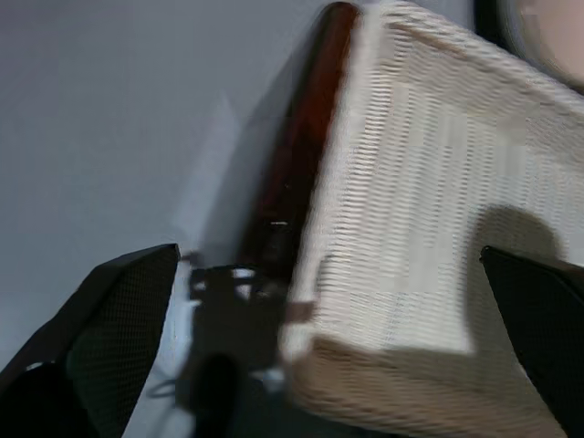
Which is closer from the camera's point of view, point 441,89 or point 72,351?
point 72,351

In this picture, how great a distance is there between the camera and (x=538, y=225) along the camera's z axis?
36.6cm

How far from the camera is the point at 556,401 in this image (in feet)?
0.255

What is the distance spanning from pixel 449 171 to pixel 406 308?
13.6cm

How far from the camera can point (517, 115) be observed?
32.0cm

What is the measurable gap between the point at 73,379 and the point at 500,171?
0.389 metres

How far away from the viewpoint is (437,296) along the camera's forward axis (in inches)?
12.55

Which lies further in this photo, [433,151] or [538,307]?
[433,151]

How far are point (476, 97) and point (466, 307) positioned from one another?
0.621 ft

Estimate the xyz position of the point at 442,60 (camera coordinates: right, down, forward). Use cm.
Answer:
(12.2, -12.9, 28.3)

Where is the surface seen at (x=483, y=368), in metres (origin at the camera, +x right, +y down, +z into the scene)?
(0.177, 0.133, 0.322)

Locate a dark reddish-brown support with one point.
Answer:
(301,155)

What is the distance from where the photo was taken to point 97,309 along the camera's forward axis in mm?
76

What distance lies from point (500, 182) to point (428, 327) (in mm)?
164

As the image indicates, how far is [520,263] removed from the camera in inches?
3.45

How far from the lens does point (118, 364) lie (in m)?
0.082

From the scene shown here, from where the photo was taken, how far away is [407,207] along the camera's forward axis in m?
0.317
